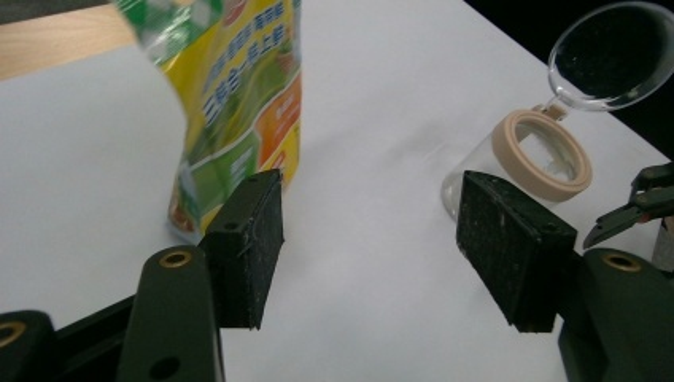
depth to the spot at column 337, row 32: 421 millimetres.
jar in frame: Yes.
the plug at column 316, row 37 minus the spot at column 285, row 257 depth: Plug not found.
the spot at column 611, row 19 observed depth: 246 millimetres.
